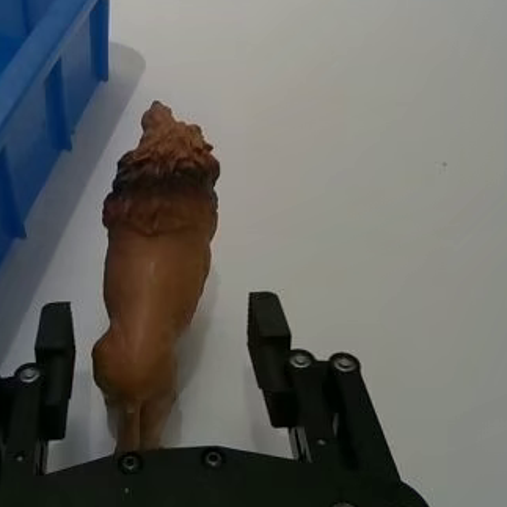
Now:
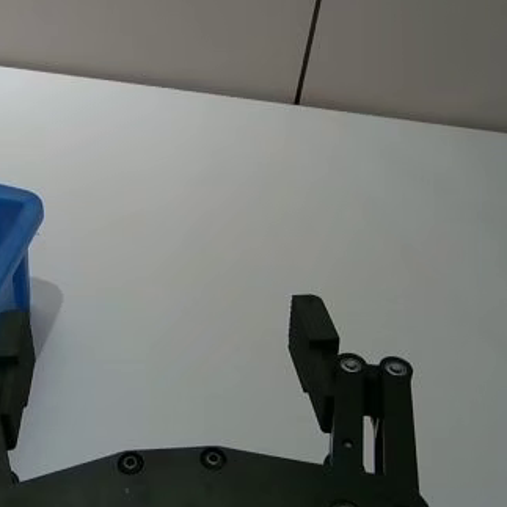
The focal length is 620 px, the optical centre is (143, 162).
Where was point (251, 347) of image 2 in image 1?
[369, 134]
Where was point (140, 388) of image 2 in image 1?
[236, 165]
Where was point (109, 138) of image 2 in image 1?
out of view
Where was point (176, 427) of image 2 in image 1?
[278, 209]
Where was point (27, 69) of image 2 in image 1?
out of view
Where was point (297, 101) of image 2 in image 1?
out of view
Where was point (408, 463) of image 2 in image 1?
on the gripper
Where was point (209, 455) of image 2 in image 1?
on the gripper
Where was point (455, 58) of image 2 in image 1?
out of view
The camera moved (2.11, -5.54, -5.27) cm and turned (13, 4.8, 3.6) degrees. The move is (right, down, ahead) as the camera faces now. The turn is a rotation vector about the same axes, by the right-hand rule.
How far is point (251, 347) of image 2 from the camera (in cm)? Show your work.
Same point in image 1: (369, 134)
Lens distortion: small
With the camera's turn undone = (369, 134) rotated by (-13, -4.8, -3.6) degrees = (316, 262)
Shift in y = 262 - 347 = -85 px
Pixels from centre = 262 - 162 = 100 px
Depth = (focal length * move down - pixels from centre * move ahead) / shift = (620 * (-5.54) - 100 * (-5.27)) / (-85) = (-3434.8 - (-527)) / (-85) = -2907.8 / (-85) = 34.2 cm
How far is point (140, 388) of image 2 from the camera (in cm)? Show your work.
Same point in image 1: (236, 165)
Lens distortion: small
With the camera's turn undone = (236, 165) rotated by (-13, -4.8, -3.6) degrees = (189, 303)
Shift in y = 303 - 388 = -85 px
Pixels from centre = 303 - 162 = 141 px
Depth = (focal length * move down - pixels from centre * move ahead) / shift = (620 * (-5.54) - 141 * (-5.27)) / (-85) = (-3434.8 - (-743.07)) / (-85) = -2691.73 / (-85) = 31.7 cm
